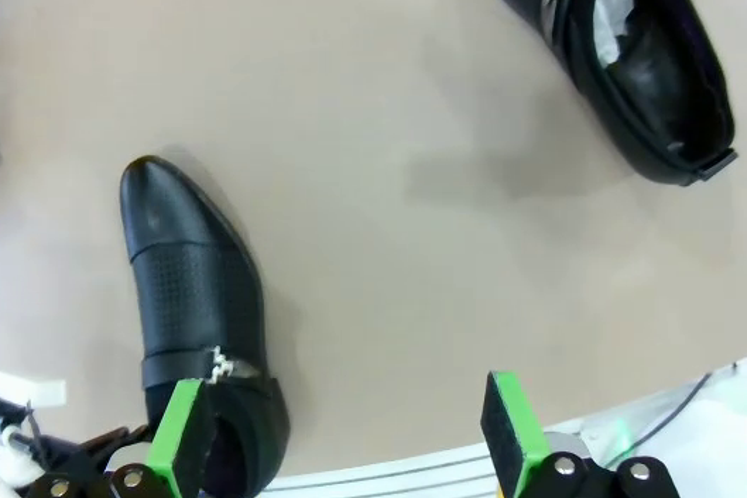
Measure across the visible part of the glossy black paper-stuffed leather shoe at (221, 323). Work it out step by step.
Real span ≈ 9.1 cm
Endpoints: (144, 339), (263, 315)
Span in the image = √((263 - 144)² + (339 - 315)²) = 121 px
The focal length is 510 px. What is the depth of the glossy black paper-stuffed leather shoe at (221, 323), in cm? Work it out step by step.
Depth = focal length · real span / span in the image = 510 · 9.1 / 121 = 38.4 cm
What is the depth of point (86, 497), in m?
0.09
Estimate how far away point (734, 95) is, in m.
0.26
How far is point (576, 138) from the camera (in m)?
0.30
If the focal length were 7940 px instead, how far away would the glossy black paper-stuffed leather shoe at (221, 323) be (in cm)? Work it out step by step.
Depth = focal length · real span / span in the image = 7940 · 9.1 / 121 = 597.1 cm
